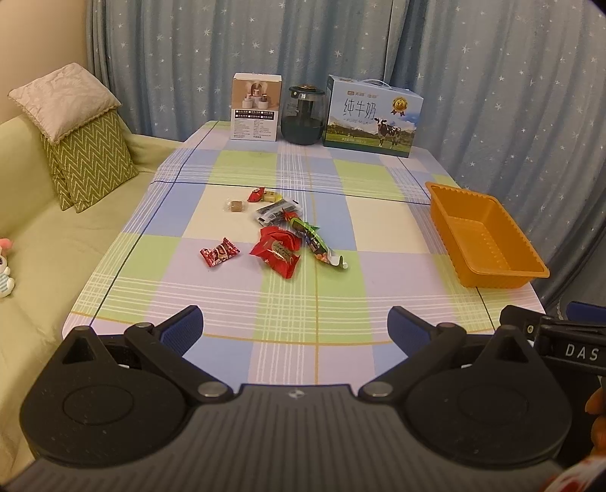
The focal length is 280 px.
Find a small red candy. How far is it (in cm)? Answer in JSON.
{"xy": [220, 253], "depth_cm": 41.0}
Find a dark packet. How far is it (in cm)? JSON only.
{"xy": [275, 211], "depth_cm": 48.9}
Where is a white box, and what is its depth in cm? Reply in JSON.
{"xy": [256, 108], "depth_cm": 72.0}
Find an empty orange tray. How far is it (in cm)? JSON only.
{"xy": [489, 261], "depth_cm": 48.2}
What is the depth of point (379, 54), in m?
0.754
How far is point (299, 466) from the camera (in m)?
0.038
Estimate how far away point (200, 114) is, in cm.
114.7
